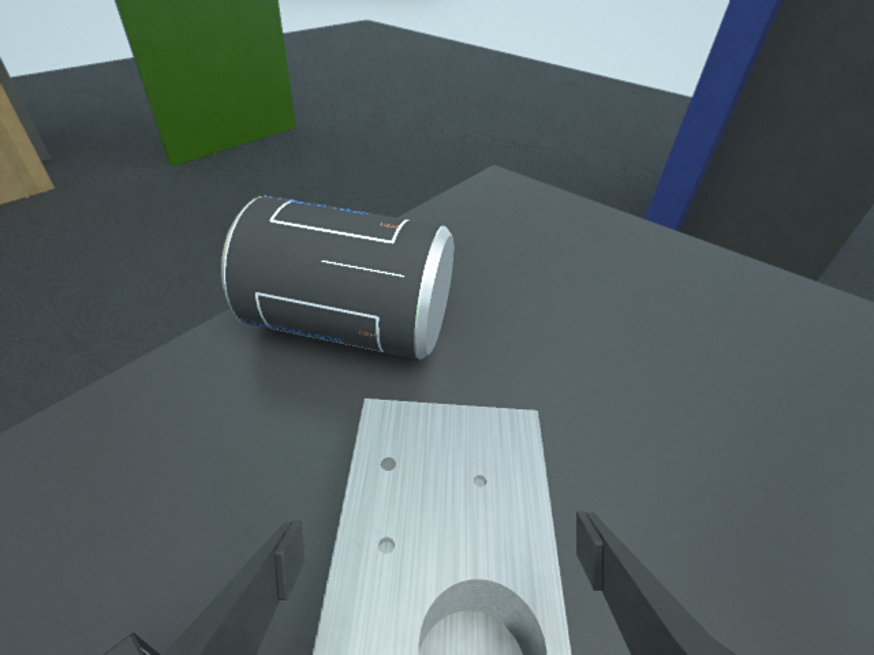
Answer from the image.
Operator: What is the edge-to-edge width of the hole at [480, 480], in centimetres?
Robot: 0.5cm
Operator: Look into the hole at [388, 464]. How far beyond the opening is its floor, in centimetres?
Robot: 0.7cm
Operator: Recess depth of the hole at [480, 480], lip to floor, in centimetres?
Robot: 0.3cm
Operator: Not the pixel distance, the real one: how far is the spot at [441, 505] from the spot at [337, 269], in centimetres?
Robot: 12.0cm
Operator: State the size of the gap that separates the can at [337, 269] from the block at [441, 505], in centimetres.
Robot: 3.8cm
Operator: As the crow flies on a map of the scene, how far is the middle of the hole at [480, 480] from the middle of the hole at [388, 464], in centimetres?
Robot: 3.6cm
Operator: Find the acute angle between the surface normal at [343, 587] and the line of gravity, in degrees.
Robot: 0°
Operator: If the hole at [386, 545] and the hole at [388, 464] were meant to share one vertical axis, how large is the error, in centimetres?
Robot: 3.1cm
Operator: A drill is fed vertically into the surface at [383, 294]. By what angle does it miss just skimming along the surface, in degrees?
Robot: 32°
